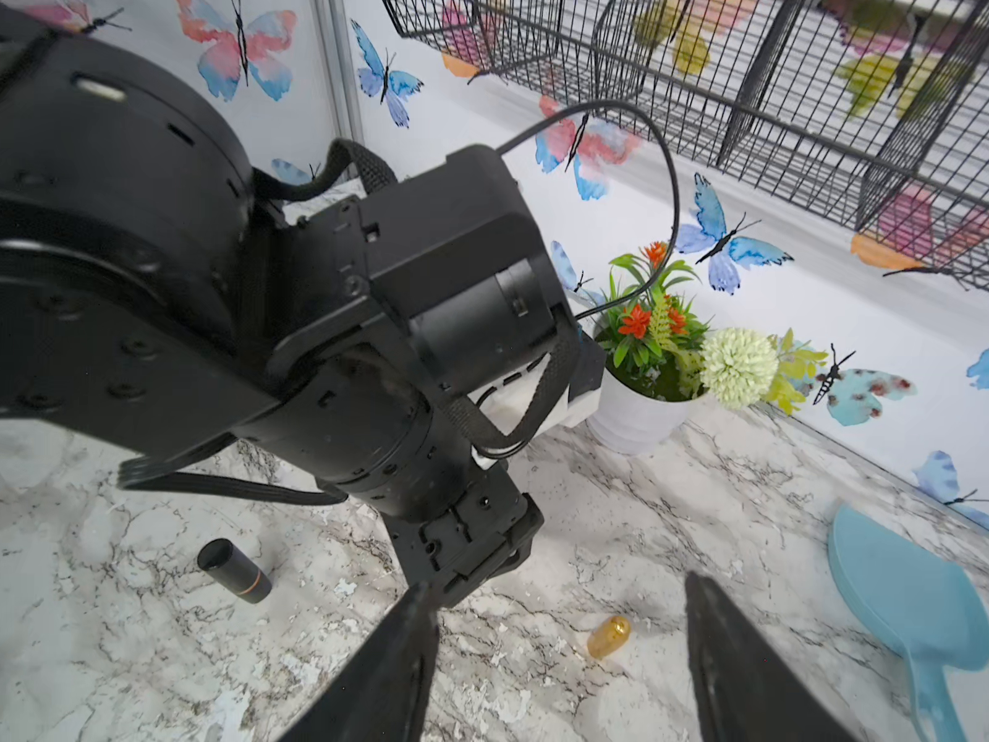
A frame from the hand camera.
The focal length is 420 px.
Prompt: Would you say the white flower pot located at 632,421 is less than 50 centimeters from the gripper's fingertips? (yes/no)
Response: yes

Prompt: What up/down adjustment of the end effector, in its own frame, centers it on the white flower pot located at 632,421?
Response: down: 12.9 centimeters

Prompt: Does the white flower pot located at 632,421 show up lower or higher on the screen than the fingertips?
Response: higher

